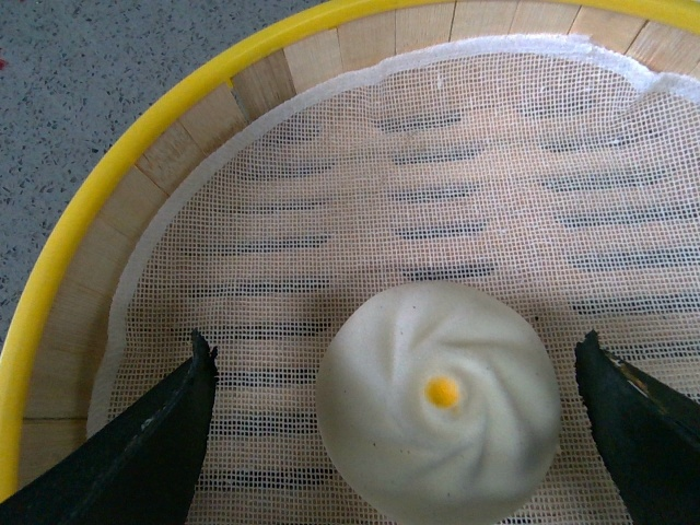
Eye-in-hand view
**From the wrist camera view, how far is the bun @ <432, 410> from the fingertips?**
approx. 0.8in

